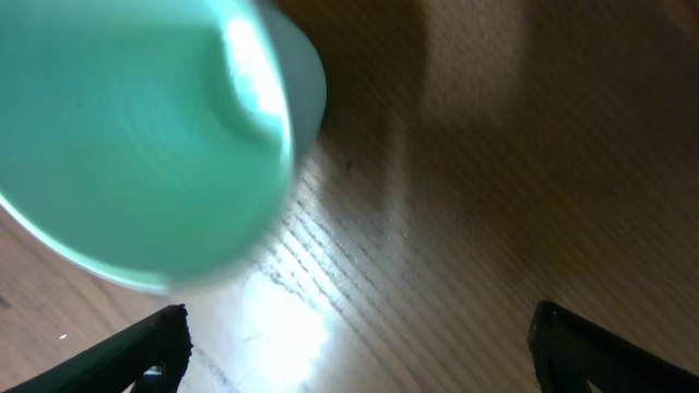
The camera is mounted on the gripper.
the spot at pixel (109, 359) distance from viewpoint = 0.066 metres.
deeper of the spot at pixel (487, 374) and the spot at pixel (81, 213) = The spot at pixel (487, 374).
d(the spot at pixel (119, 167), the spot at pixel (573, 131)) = 0.163 metres.
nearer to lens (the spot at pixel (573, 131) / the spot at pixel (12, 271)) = The spot at pixel (573, 131).
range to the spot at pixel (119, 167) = 0.112 metres.
